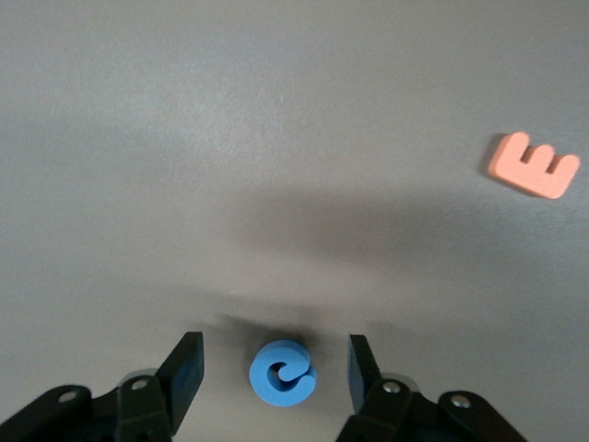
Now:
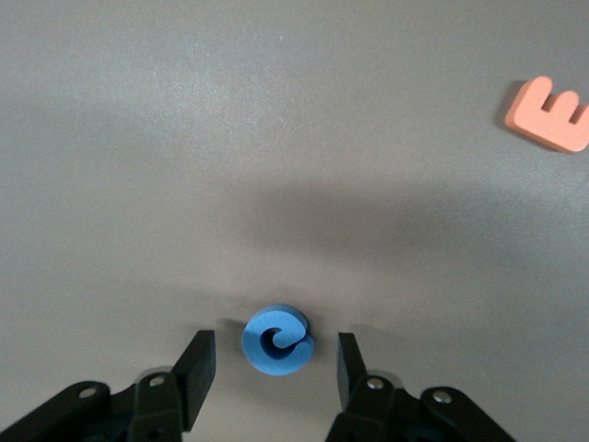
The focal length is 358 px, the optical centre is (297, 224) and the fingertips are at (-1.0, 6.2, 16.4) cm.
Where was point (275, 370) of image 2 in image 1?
[280, 401]
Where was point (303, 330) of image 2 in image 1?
[306, 364]
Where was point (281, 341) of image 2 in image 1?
[285, 374]
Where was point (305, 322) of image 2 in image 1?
[308, 357]
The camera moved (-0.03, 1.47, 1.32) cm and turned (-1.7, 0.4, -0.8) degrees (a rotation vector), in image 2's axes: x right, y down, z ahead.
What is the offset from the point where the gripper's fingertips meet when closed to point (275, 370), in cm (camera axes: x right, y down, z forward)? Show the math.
Match in image 1: (280, 401)
Lens distortion: small
Corrected for the turn = (280, 401) rotated by (1.7, -0.4, 0.8) degrees = (275, 388)
Disparity in y = 388 - 370 = 18 px
Pixels from centre = 388 - 224 = 164 px
Depth = (focal length × move down - pixels from centre × move ahead) / disparity = (358 × 1.47 - 164 × 1.32) / 18 = (526.26 - 216.48) / 18 = 309.78 / 18 = 17.2 cm
Right of the camera = (x - centre x) × depth / focal length = (275 - 297) × 17.2 / 358 = -1.1 cm
Down from the camera = (y - centre y) × depth / focal length = (370 - 224) × 17.2 / 358 = 7.0 cm
From the fingertips = (right, down, depth) - fingertips = (-1.1, 7.0, 17.2) - (-1.0, 6.2, 16.4) = (-0.1, 0.8, 0.8) cm
Between the fingers? maybe
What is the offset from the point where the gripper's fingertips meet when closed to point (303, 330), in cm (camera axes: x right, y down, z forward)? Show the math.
Match in image 1: (306, 364)
Lens distortion: small
Corrected for the turn = (306, 364) rotated by (1.7, -0.4, 0.8) degrees = (302, 352)
Disparity in y = 352 - 330 = 22 px
Pixels from centre = 352 - 224 = 128 px
Depth = (focal length × move down - pixels from centre × move ahead) / disparity = (358 × 1.47 - 128 × 1.32) / 22 = (526.26 - 168.96) / 22 = 357.3 / 22 = 16.2 cm
Right of the camera = (x - centre x) × depth / focal length = (303 - 297) × 16.2 / 358 = 0.3 cm
Down from the camera = (y - centre y) × depth / focal length = (330 - 224) × 16.2 / 358 = 4.8 cm
From the fingertips = (right, down, depth) - fingertips = (0.3, 4.8, 16.2) - (-1.0, 6.2, 16.4) = (1.3, -1.4, -0.2) cm
Between the fingers? maybe
